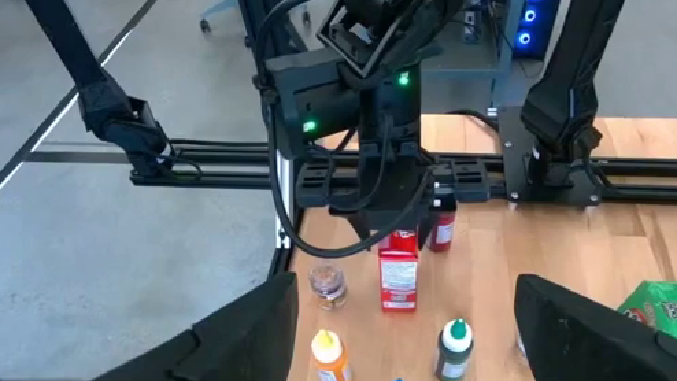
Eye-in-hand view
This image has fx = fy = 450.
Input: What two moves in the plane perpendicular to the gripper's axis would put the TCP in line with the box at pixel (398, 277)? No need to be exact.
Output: right: 1 inch; down: 7 inches
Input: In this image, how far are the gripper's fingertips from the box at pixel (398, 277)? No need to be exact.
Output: around 15 inches
